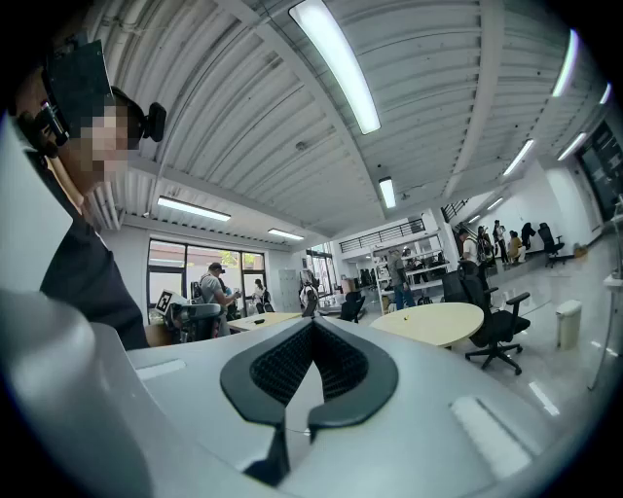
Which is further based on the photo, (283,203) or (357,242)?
(357,242)

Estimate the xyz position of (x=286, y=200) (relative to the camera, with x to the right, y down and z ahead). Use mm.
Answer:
(-520, -935, 2868)

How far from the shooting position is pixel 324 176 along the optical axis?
7.584 ft

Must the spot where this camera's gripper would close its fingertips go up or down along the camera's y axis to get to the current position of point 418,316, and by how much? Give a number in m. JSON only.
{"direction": "down", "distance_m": 0.617}

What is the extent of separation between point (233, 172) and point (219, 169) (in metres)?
0.20

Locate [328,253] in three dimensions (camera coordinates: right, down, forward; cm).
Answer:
(70.8, 28.0, 640.1)

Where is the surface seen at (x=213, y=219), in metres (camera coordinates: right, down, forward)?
(-2.256, -0.634, 2.962)

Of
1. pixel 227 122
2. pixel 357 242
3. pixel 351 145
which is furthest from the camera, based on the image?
pixel 357 242

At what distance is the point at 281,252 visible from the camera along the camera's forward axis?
18.243 feet

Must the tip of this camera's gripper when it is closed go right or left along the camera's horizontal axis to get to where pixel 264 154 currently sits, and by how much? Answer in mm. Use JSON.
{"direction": "left", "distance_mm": 619}

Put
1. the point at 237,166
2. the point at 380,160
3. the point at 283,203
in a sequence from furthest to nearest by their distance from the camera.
the point at 283,203 > the point at 380,160 > the point at 237,166

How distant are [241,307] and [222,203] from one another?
317.2 centimetres

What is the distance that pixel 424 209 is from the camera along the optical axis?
3649 millimetres

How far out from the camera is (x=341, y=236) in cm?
506.5

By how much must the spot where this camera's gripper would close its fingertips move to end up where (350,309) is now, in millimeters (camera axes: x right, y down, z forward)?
(598, 912, 2008)

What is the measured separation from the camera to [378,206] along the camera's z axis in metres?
3.35

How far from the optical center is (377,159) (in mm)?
2014

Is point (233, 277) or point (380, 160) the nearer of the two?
point (380, 160)

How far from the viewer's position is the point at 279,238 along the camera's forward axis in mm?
5108

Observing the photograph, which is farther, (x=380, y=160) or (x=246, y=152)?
(x=380, y=160)

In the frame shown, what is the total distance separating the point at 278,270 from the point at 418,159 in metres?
4.66

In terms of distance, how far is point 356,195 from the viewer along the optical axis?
3060mm

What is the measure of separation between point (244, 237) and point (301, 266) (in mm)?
2585

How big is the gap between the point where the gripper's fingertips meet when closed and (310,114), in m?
1.84

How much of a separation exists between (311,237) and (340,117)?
422.2cm

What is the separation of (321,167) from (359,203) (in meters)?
1.69

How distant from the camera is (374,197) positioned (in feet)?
9.28
